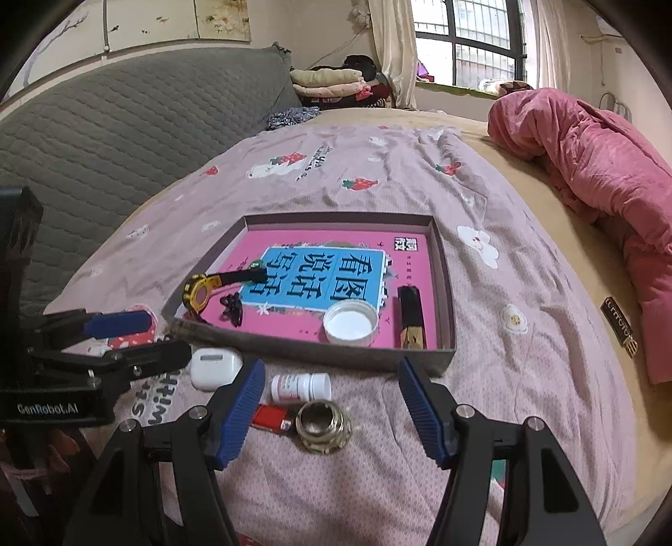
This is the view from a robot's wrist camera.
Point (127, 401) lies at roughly 0.201 m from the camera.
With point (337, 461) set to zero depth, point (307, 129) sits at 0.680 m.
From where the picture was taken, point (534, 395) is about 0.173 m away.
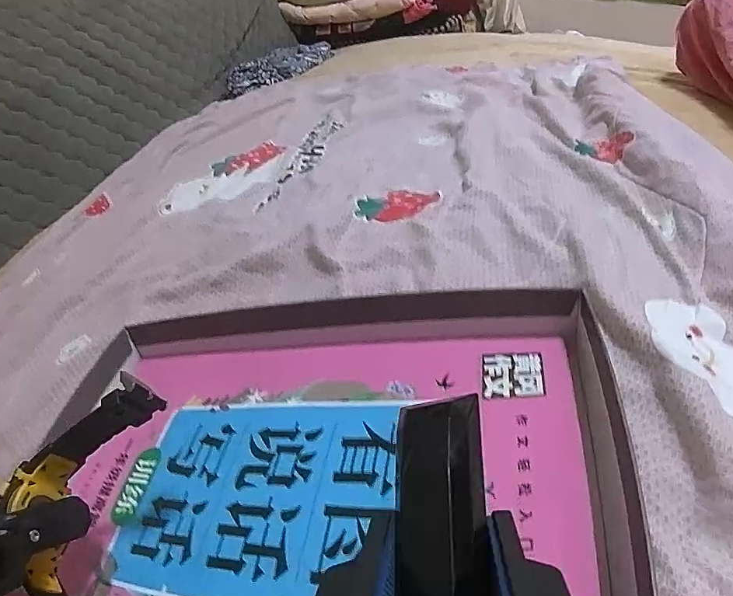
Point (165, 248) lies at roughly 0.455 m from the camera.
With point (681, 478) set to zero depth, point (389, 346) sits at 0.105 m.
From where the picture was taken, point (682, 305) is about 0.255 m away.
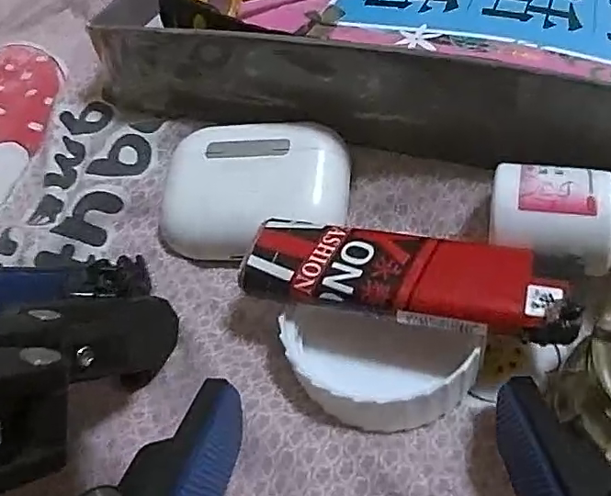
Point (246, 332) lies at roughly 0.150 m from the camera.
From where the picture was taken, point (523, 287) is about 0.115 m away.
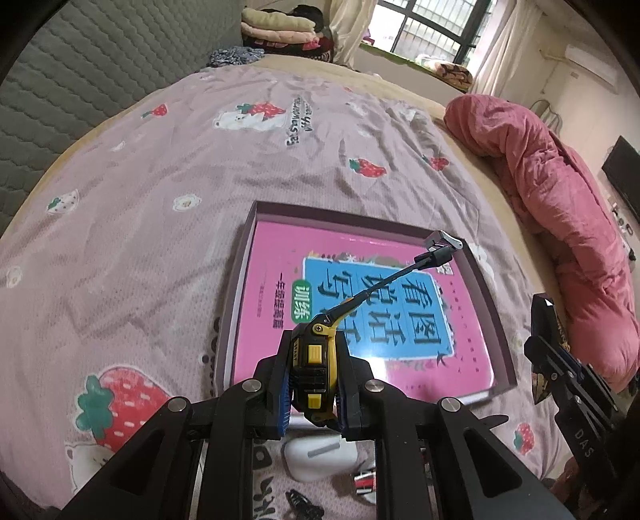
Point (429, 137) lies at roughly 0.550 m from the camera.
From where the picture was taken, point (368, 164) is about 0.419 m away.
